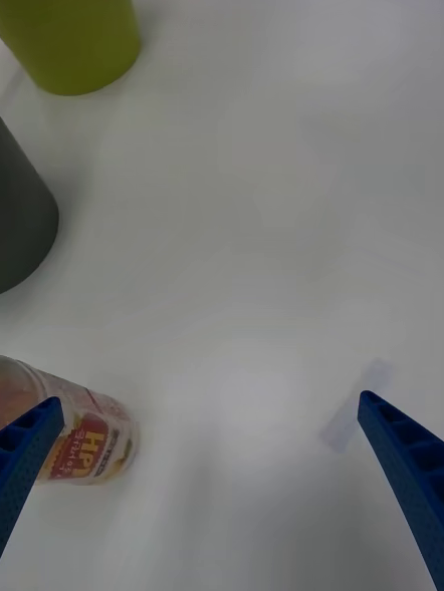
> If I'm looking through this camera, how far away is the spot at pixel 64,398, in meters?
0.218 meters
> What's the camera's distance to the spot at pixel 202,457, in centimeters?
31.2 centimeters
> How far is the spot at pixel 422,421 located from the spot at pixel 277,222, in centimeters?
21.0 centimeters
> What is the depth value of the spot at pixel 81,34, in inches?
16.9 inches
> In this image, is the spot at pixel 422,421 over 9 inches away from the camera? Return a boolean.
True
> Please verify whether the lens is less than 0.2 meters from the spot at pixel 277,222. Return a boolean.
False
